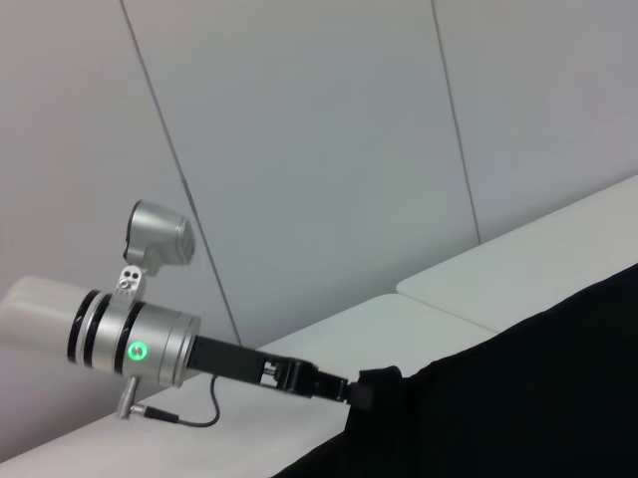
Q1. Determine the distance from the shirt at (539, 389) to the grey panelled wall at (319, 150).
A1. 16.7in

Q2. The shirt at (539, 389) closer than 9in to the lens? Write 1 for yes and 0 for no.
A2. 0

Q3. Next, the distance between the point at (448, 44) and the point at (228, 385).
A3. 21.0in

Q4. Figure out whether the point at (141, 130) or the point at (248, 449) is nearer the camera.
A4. the point at (248, 449)

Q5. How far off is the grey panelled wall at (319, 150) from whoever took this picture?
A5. 31.3in

